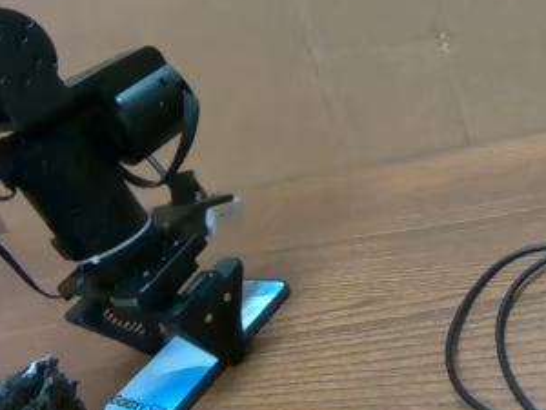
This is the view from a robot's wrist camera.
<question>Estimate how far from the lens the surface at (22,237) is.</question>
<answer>Measured from the camera, the surface at (22,237) is 104.2cm away.</answer>
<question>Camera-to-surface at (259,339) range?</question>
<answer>Looking through the camera, the surface at (259,339) is about 47.0cm away.</answer>
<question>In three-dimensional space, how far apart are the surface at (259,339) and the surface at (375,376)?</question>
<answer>A straight line from the surface at (259,339) to the surface at (375,376) would be 12.1cm long.</answer>
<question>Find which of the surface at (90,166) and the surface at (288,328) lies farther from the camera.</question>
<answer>Seen from the camera, of the surface at (90,166) and the surface at (288,328) the further one is the surface at (288,328).</answer>
